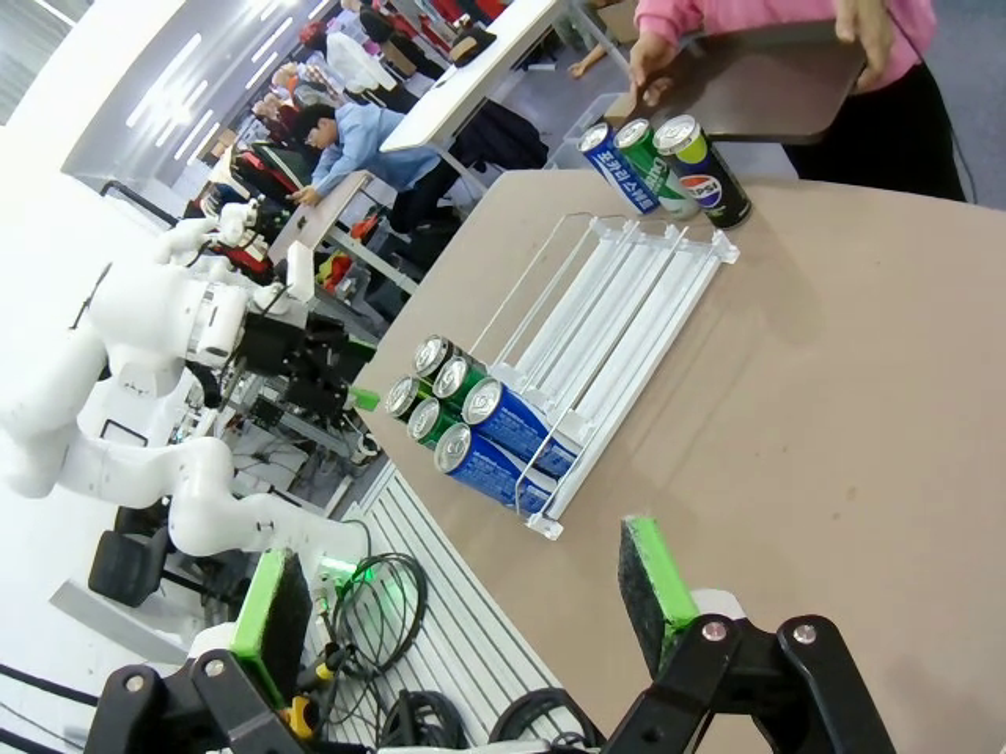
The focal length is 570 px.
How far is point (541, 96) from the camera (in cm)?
379.2
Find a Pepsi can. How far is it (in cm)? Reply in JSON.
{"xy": [700, 168], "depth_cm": 55.9}
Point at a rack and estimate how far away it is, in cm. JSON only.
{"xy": [591, 338], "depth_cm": 69.4}
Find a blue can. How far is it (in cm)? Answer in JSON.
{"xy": [466, 456], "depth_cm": 52.9}
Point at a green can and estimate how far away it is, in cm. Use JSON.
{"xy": [634, 140], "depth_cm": 62.9}
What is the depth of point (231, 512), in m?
0.898
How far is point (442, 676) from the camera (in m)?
0.793
